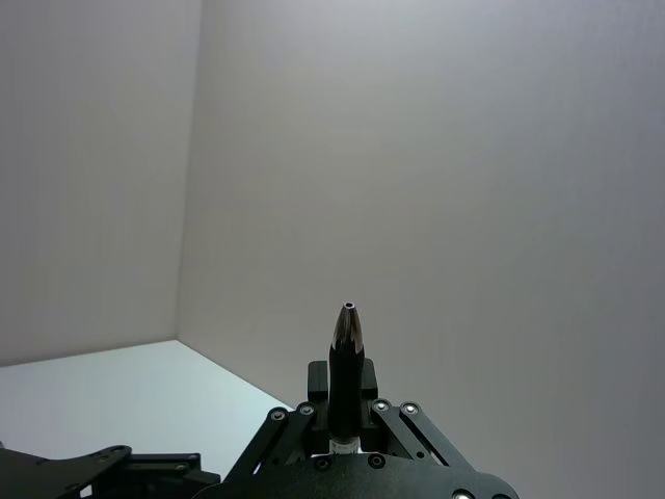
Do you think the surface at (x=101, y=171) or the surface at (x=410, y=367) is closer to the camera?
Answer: surface at (x=410, y=367)
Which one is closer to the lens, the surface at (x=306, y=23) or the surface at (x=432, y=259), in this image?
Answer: surface at (x=432, y=259)
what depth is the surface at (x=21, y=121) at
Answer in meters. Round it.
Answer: 0.62
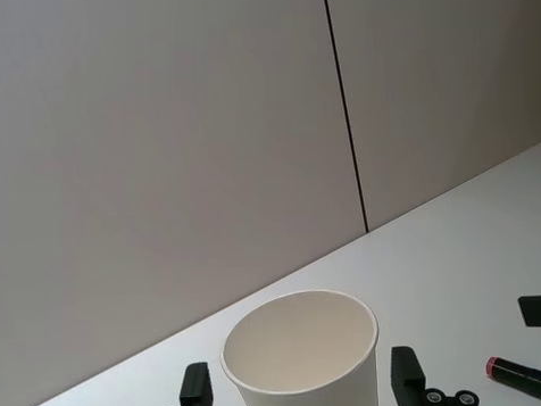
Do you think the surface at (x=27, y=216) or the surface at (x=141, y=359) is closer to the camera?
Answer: surface at (x=27, y=216)
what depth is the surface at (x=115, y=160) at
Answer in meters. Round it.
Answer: 0.41
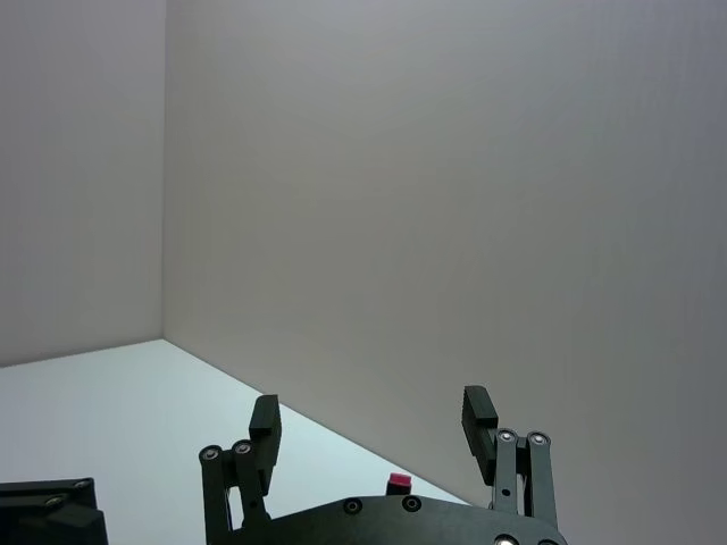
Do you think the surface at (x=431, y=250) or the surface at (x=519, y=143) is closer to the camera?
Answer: surface at (x=519, y=143)
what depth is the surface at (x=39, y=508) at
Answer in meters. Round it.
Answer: 0.14
